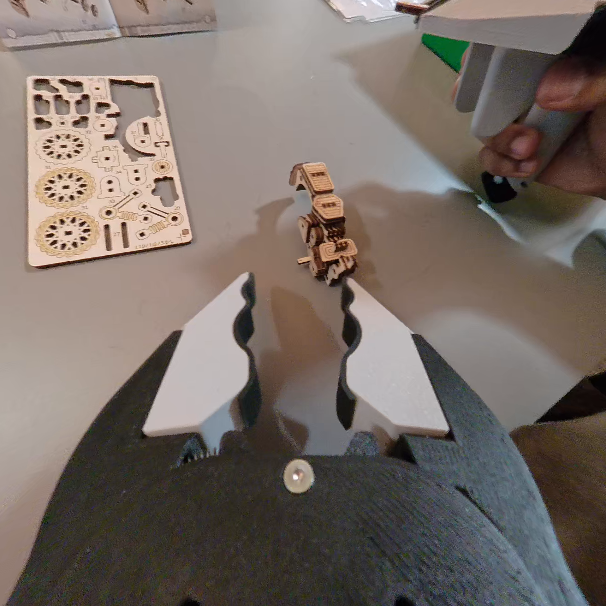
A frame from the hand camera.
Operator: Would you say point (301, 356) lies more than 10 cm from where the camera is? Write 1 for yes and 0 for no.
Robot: 1
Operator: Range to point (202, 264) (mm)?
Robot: Around 169 mm.
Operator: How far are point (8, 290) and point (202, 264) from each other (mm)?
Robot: Around 104 mm.
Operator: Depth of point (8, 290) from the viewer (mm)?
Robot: Around 144 mm.
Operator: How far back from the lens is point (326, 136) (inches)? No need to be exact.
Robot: Around 9 in.
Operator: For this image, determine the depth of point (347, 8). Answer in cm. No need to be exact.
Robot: Around 31 cm.
